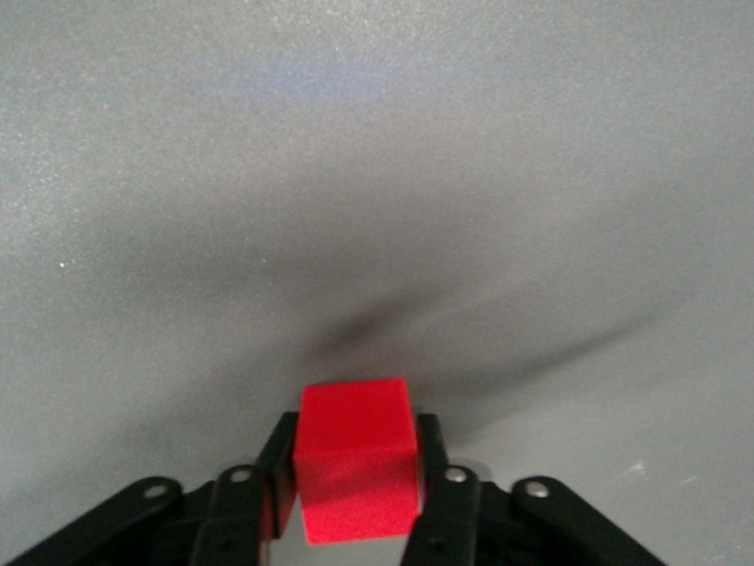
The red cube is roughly 0.036 metres across.
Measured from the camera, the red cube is 0.129 metres away.
